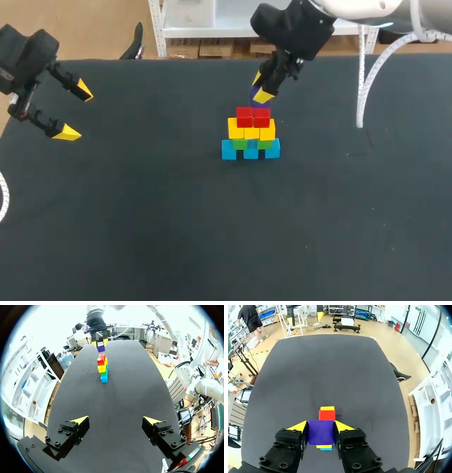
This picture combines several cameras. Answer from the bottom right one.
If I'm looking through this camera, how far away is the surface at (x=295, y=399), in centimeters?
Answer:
Approximately 28.4 cm.
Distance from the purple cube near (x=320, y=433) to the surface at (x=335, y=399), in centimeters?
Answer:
Around 19.9 cm, point to point.
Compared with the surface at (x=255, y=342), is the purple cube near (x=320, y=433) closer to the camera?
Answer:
Yes
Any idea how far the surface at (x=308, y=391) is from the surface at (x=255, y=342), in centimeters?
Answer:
Straight line: 319.1 cm.
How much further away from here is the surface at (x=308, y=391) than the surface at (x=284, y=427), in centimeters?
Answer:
7.1 cm, approximately.
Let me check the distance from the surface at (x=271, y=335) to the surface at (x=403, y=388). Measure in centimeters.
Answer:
My estimate is 375.3 cm.
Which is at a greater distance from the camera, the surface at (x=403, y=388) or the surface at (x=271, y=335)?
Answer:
That would be the surface at (x=271, y=335).
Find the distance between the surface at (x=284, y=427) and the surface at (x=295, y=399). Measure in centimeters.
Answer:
That's roughly 10.4 cm.
